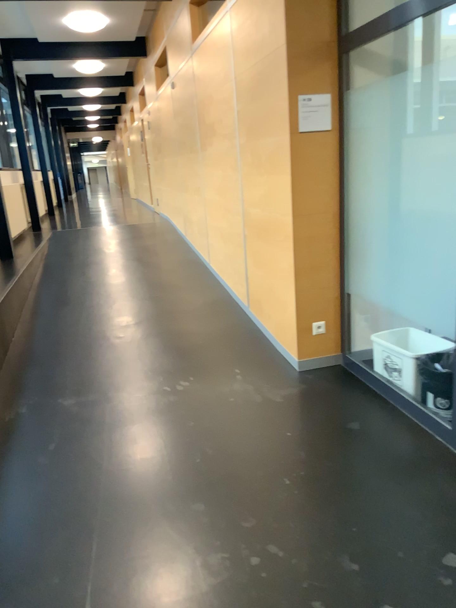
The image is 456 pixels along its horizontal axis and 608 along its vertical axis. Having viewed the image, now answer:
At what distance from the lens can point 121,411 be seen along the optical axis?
3037mm

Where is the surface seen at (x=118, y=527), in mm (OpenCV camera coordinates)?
(-443, 941, 2061)

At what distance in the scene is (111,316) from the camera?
15.2 ft

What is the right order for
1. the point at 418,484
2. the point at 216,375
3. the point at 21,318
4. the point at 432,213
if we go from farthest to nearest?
the point at 21,318 → the point at 216,375 → the point at 432,213 → the point at 418,484

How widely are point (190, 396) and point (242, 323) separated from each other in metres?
1.33

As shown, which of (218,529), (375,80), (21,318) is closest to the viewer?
(218,529)

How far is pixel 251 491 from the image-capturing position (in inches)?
87.3

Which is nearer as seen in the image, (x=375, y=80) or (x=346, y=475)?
(x=346, y=475)

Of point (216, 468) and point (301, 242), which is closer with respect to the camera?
point (216, 468)

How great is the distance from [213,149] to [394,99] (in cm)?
224

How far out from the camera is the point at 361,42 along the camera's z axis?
2.77m

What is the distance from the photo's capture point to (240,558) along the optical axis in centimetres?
186

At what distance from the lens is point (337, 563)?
1.80 meters

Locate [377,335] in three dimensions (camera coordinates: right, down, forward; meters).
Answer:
(0.96, 0.24, 3.21)

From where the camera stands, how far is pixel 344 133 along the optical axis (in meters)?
3.12

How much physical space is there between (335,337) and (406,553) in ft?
5.72

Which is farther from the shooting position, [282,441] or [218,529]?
[282,441]

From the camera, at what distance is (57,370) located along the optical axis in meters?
3.68

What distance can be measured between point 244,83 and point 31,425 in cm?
285

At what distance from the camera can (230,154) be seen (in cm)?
444

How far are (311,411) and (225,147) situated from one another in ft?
8.72

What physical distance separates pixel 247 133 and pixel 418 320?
213 centimetres

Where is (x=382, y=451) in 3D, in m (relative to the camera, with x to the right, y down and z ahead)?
(0.76, 0.75, 2.45)
